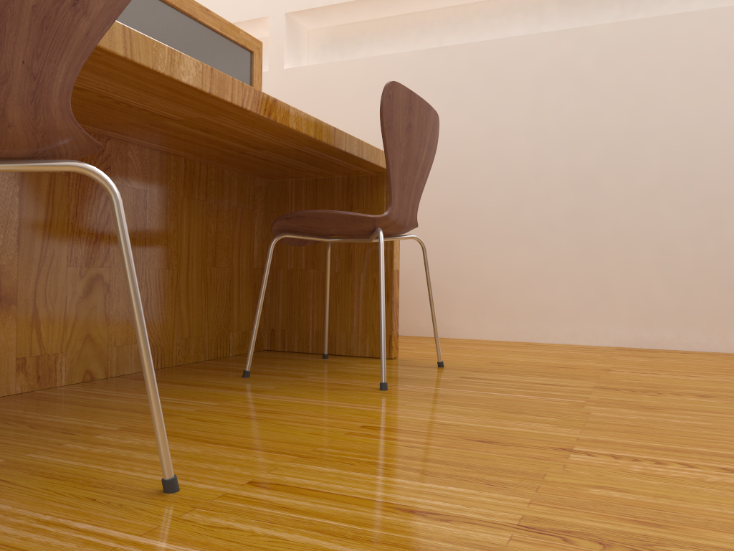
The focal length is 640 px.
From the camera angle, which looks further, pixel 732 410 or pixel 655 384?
pixel 655 384

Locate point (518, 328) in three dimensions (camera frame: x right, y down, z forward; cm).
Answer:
(60, 21, 250)

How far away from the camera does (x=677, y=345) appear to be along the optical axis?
2.27 meters

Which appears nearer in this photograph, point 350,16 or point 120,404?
point 120,404

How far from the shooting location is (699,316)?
7.36ft

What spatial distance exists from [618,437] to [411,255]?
1745 mm

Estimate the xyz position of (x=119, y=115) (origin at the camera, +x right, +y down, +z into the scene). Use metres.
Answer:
(-0.49, -0.32, 1.26)

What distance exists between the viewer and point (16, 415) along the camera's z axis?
1.09 metres

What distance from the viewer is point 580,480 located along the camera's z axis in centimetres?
77

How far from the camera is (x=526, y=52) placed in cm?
250

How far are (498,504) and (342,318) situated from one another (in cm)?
130

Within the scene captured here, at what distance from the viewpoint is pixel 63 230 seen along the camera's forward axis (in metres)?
1.37

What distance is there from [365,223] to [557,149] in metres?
1.28

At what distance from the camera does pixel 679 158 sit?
2276mm

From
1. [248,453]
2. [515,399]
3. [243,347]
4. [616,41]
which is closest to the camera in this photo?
[248,453]

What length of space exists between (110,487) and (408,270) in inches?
80.4

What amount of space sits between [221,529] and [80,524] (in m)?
0.14

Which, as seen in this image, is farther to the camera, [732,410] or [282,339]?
[282,339]

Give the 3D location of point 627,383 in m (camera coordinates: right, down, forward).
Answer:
(0.62, 0.26, 1.52)

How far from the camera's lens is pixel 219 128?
4.47 ft

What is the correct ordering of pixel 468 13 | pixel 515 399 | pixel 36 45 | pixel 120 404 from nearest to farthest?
pixel 36 45, pixel 120 404, pixel 515 399, pixel 468 13

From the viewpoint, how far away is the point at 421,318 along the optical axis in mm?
2668

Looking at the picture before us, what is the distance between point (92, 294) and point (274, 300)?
2.32 feet
